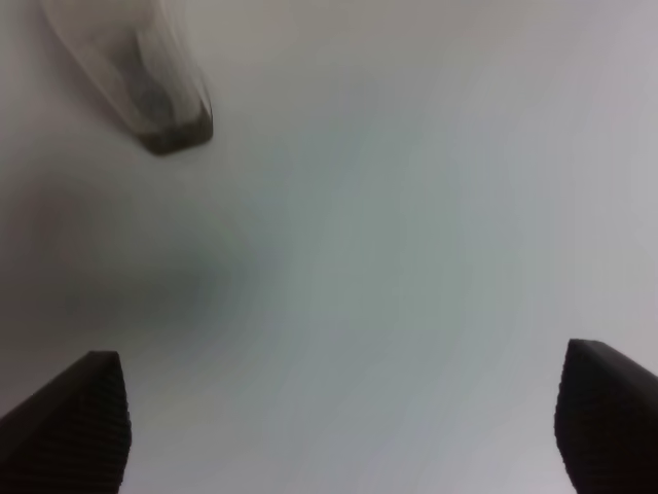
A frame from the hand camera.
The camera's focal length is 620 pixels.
Prompt: Need the camera-distance difference: point 452,256 minus the blurred bottle located at 139,67. In millimetres, please. Format: JSON
Response: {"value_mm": 47}

Prompt: Does the gap between the lens and point 637,196 exceed 620 mm? Format: JSON
Response: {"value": false}

Prompt: What is the depth value of point 330,466 (millimetres)? Format: JSON
Response: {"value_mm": 288}

Prompt: Distance of point 502,170 from the lens (millimetres)? Format: JSON
Response: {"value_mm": 328}

Prompt: Work out how far the blurred bottle located at 139,67 is from point 452,256. In millimetres, please. Format: JSON
Response: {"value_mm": 173}

Prompt: please estimate depth for point 628,20
In millimetres, please. Format: JSON
Response: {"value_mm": 352}

Prompt: How far apart are point 502,170 and point 194,147 in real space, point to point (millimetres)? Format: JSON
Response: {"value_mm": 164}

